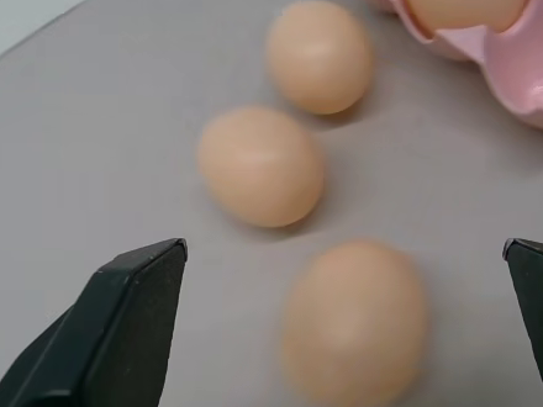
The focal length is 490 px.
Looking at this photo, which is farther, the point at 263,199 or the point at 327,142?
the point at 327,142

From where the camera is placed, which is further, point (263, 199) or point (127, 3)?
point (127, 3)

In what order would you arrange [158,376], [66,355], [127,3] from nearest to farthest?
1. [66,355]
2. [158,376]
3. [127,3]

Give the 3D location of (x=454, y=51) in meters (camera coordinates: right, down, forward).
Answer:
(0.062, -0.052, 0.164)

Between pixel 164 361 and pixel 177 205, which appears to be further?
pixel 177 205

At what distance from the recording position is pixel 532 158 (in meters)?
0.162

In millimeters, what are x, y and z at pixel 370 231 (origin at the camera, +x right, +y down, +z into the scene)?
(34, 10, 164)

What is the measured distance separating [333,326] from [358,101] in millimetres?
110

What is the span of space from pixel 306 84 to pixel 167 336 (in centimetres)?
11.5

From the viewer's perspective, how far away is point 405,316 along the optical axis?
0.118 m

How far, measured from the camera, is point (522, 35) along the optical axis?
6.51 inches

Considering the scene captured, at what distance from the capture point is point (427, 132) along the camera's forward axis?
0.180 metres

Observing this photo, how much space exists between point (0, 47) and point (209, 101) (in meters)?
0.157

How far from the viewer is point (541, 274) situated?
87mm

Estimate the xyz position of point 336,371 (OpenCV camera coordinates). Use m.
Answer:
(0.015, 0.040, 0.112)

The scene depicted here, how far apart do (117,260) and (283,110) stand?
0.132 meters

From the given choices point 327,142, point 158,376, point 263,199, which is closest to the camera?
point 158,376

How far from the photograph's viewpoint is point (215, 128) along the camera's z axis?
161 mm

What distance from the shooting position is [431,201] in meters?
0.164

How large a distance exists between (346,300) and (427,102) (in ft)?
0.337

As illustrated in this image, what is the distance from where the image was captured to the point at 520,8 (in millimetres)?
164

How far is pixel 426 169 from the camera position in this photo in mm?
171
